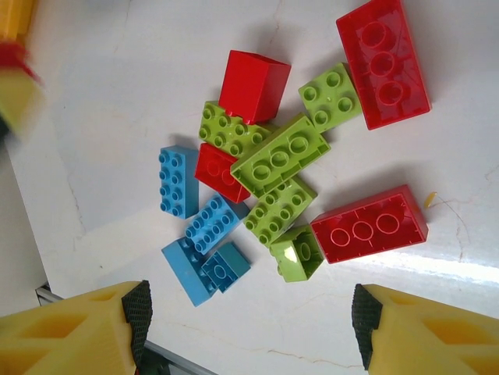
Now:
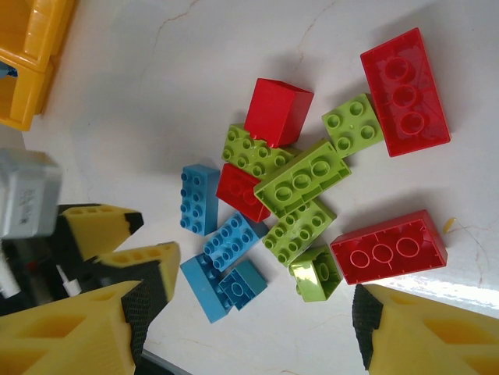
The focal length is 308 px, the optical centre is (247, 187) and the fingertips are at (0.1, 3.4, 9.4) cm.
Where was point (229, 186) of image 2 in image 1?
[207, 166]
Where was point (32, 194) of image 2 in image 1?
out of view
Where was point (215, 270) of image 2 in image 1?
[198, 253]
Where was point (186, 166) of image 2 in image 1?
[164, 148]
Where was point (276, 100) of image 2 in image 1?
[250, 74]
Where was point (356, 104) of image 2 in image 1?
[333, 74]
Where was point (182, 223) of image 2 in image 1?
[162, 206]
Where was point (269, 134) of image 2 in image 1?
[244, 110]
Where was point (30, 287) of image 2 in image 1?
out of view
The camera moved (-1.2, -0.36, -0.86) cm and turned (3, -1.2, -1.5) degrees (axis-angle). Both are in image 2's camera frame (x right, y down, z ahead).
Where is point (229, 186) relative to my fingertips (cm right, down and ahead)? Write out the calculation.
Match in image 1: (207, 166)
Lens distortion: small
Corrected for the turn = (207, 166) rotated by (-3, 1.2, 1.5) degrees = (214, 181)
Disparity in x = 214 - 229 = -15 px
Pixels from centre = 214 - 247 = -33 px
Depth = (focal length * move right - pixels from centre * move ahead) / disparity = (308 * (-1.2) - (-33) * (-0.86)) / (-15) = (-369.6 - 28.38) / (-15) = -397.98 / (-15) = 26.5 cm
Right of the camera = (x - centre x) * depth / focal length = (229 - 247) * 26.5 / 308 = -1.5 cm
Down from the camera = (y - centre y) * depth / focal length = (186 - 187) * 26.5 / 308 = -0.1 cm
From the fingertips = (right, down, depth) - fingertips = (-1.5, -0.1, 26.5) - (0.1, 3.4, 9.4) = (-1.6, -3.5, 17.1) cm
Between the fingers? no
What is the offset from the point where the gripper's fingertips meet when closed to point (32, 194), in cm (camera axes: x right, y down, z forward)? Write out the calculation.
Match in image 1: out of view, so can't triangulate
Estimated depth: about 16.4 cm
Right of the camera: about -11.7 cm
Down from the camera: about 0.4 cm
From the fingertips = (right, down, depth) - fingertips = (-11.7, 0.4, 16.4) - (0.1, 3.4, 9.4) = (-11.8, -3.0, 7.0) cm
Between the fingers? no
